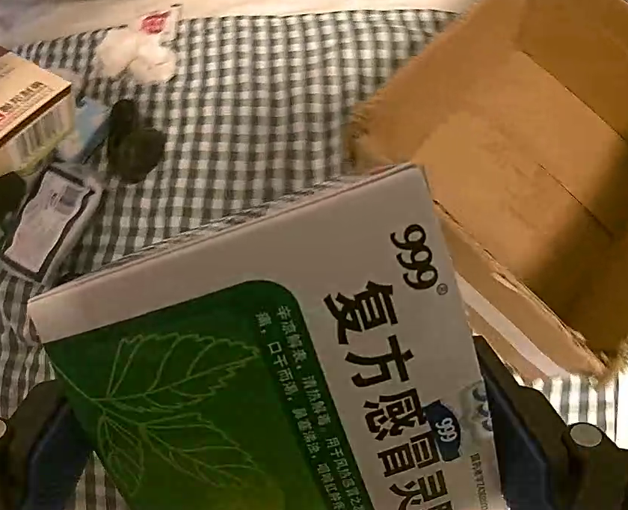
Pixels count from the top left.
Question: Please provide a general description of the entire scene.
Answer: A green and white box marked 999 with Chinese text is held between dark gripper fingers in the foreground. An open, brown cardboard box stands at the right on a checkered cloth. Several small items, including a tan box, a dark rounded object and something white and crumpled, lie at the upper left.

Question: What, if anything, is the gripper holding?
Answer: A green and white 999 medicine box

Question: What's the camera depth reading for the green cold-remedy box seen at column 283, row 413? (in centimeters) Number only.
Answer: 8.0

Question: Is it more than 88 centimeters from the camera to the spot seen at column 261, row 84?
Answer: No.

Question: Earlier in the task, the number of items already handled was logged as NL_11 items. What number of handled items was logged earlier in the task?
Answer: NL_11 items

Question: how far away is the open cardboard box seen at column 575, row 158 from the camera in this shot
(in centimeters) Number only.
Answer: 36.8

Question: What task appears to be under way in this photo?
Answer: Apparently moving items into a cardboard box

